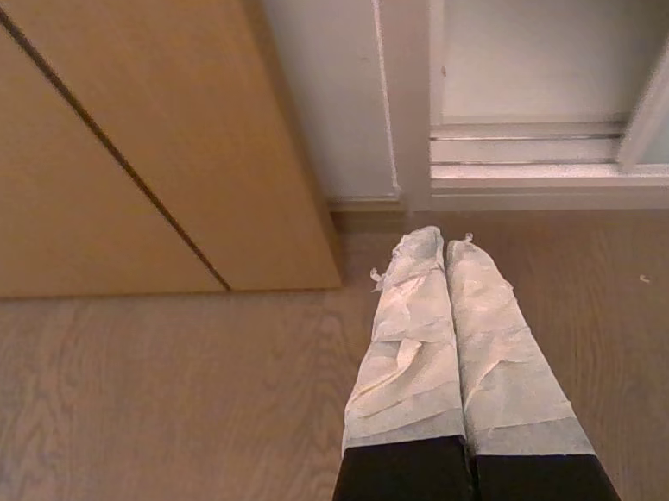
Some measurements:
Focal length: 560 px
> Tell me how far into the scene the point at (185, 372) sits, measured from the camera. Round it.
Roughly 78 centimeters.
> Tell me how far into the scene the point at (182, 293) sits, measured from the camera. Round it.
Roughly 84 centimeters.
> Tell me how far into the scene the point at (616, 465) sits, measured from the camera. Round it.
Roughly 62 centimeters.
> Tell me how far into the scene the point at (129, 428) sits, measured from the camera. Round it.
Roughly 76 centimeters.
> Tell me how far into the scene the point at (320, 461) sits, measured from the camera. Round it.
Roughly 69 centimeters.
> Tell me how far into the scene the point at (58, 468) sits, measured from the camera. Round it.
Roughly 75 centimeters.
